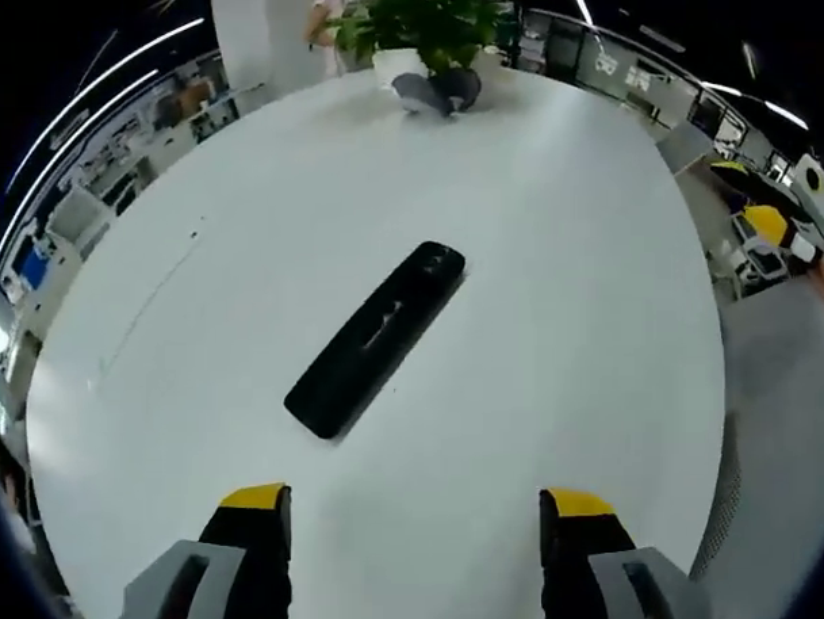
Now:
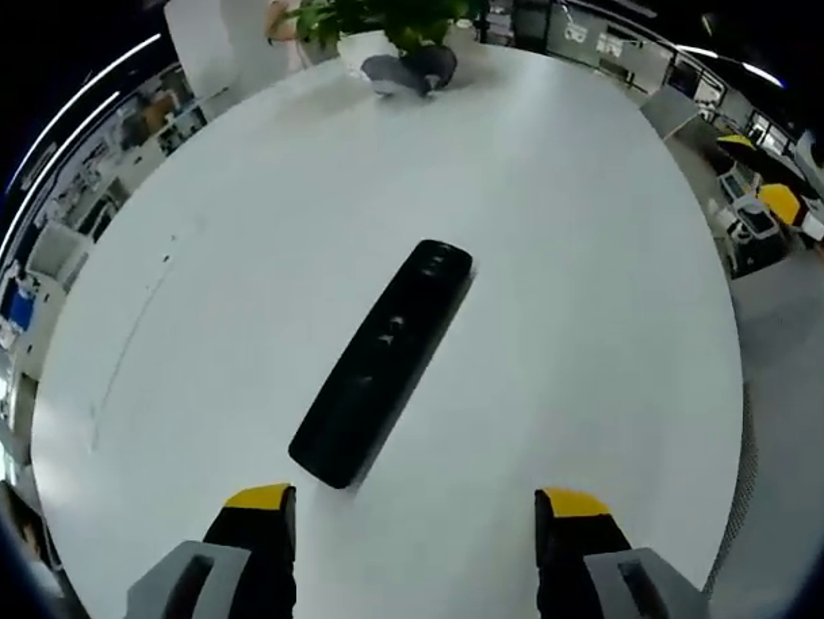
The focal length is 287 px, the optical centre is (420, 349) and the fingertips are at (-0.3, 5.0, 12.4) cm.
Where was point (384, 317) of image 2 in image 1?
[385, 301]
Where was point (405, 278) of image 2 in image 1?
[405, 272]
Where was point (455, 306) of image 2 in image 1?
[444, 301]
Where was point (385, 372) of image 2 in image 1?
[381, 344]
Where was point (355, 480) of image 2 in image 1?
[341, 435]
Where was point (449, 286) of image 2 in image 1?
[442, 283]
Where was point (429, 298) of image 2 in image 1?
[424, 290]
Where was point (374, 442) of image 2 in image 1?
[360, 401]
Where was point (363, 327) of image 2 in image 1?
[363, 308]
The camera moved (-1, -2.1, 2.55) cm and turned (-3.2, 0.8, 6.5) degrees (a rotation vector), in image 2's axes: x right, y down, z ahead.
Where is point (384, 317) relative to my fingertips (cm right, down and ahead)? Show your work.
Match in image 1: (385, 301)
Lens distortion: small
With the camera's turn undone = (385, 301) rotated by (3.2, -0.8, -6.5) degrees = (374, 289)
Shift in y = 289 - 317 = -28 px
Pixels from centre = 289 - 349 = -60 px
Depth = (focal length × move down - pixels from centre × move ahead) / shift = (287 × (-2.1) - (-60) × 2.55) / (-28) = (-602.7 - (-153)) / (-28) = -449.7 / (-28) = 16.1 cm
Right of the camera = (x - centre x) × depth / focal length = (384 - 420) × 16.1 / 287 = -2.0 cm
Down from the camera = (y - centre y) × depth / focal length = (317 - 349) × 16.1 / 287 = -1.8 cm
Offset = (right, down, depth) - fingertips = (-2.0, -1.8, 16.1) - (-0.3, 5.0, 12.4) = (-1.7, -6.8, 3.7) cm
Between the fingers? no
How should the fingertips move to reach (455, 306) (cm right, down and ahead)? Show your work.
Match in image 1: (444, 301)
Lens distortion: small
With the camera's turn undone = (444, 301) rotated by (3.2, -0.8, -6.5) degrees = (434, 282)
Shift in y = 282 - 306 = -24 px
Pixels from centre = 282 - 349 = -67 px
Depth = (focal length × move down - pixels from centre × move ahead) / shift = (287 × (-2.1) - (-67) × 2.55) / (-24) = (-602.7 - (-170.85)) / (-24) = -431.85 / (-24) = 18.0 cm
Right of the camera = (x - centre x) × depth / focal length = (455 - 420) × 18.0 / 287 = 2.2 cm
Down from the camera = (y - centre y) × depth / focal length = (306 - 349) × 18.0 / 287 = -2.7 cm
Offset = (right, down, depth) - fingertips = (2.2, -2.7, 18.0) - (-0.3, 5.0, 12.4) = (2.5, -7.7, 5.6) cm
Between the fingers? no
